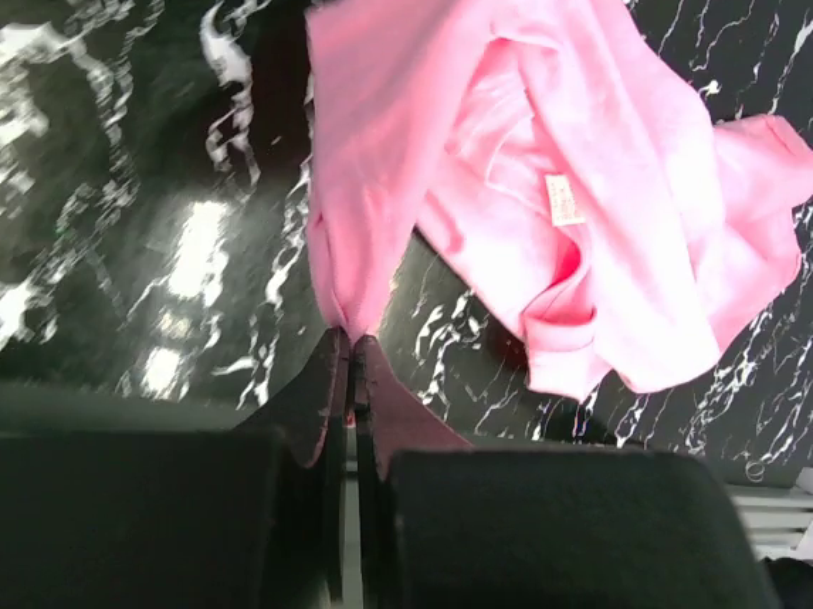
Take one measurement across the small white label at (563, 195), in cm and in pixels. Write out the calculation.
Actual size ~ 3.0 cm
Opposite edges: (561, 175), (568, 225)
Apparent size = sqrt((568 - 561)**2 + (225 - 175)**2) = 50 px
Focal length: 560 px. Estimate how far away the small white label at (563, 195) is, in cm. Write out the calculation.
Distance = focal length * actual size / apparent size = 560 * 3.0 / 50 = 33.6 cm
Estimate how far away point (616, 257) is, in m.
0.358
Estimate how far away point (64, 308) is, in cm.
25.9
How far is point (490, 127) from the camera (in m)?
0.297
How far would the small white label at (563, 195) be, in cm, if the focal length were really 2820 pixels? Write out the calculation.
Distance = focal length * actual size / apparent size = 2820 * 3.0 / 50 = 169.2 cm
